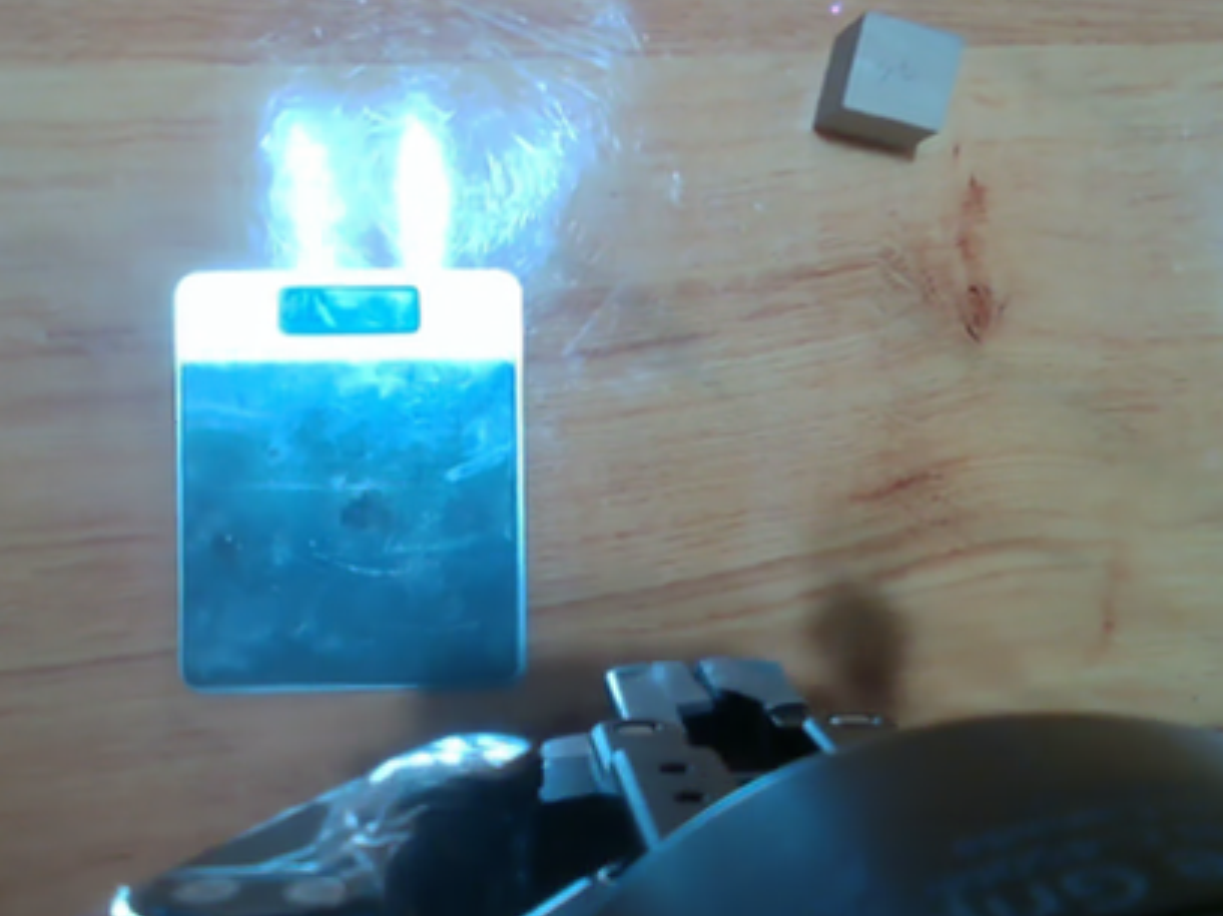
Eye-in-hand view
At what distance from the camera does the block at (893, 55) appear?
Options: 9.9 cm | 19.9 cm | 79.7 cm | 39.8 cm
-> 39.8 cm
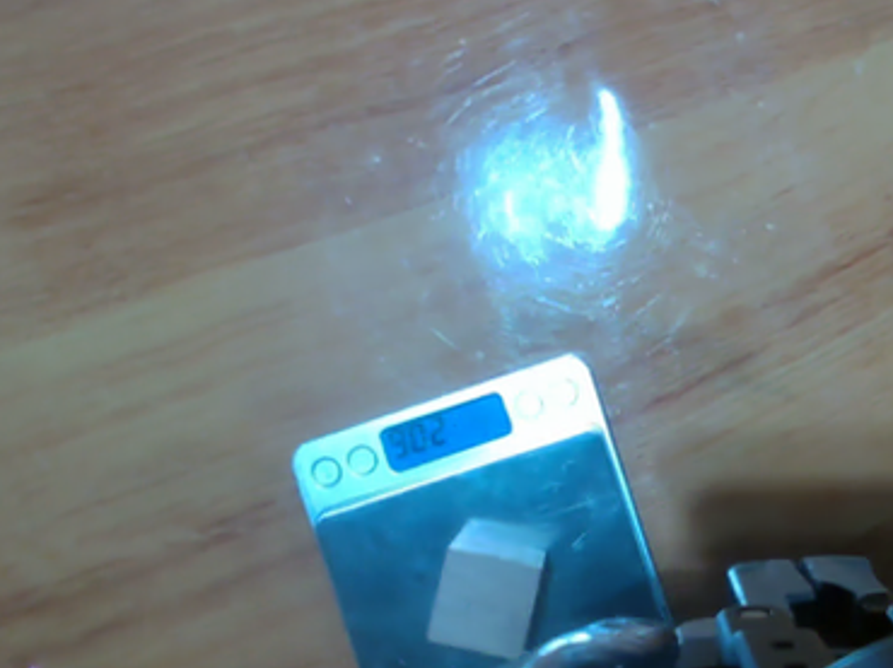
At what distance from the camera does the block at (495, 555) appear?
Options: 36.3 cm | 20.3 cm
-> 36.3 cm
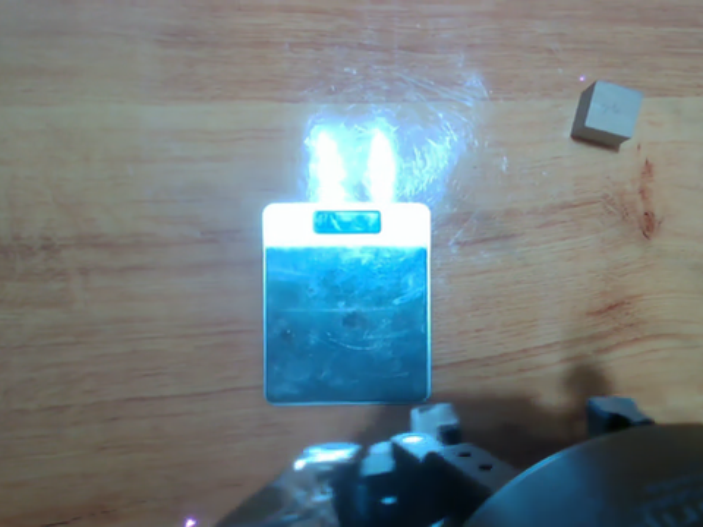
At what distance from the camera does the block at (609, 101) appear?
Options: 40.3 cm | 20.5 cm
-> 40.3 cm
